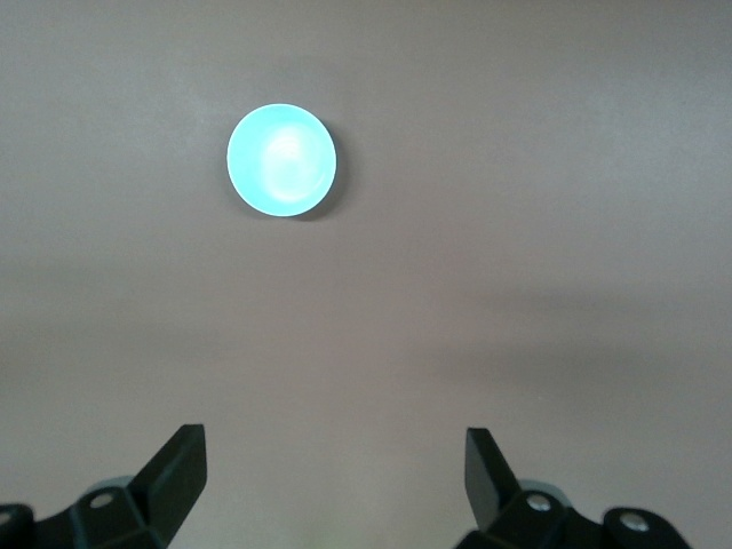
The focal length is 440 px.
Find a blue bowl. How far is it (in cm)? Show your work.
Position in the image: (280, 154)
Edges: (281, 104), (281, 215)
Span in pixels = 215 - 104 = 111 px
Real span: about 11.9 cm
Depth = focal length * real span / span in pixels = 440 * 11.9 / 111 = 47.2 cm
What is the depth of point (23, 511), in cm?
10.8
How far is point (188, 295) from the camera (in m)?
0.555
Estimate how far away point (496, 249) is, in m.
0.529
